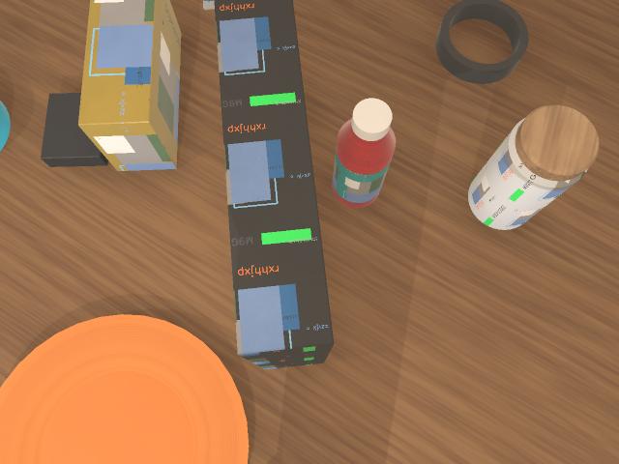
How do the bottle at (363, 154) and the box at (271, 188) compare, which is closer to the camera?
The box
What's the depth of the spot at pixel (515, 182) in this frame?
Around 423 mm
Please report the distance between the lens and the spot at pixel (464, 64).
Around 546 mm
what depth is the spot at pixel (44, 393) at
Around 462 mm
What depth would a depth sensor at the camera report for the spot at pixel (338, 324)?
Around 491 mm
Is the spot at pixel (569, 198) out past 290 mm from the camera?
Yes
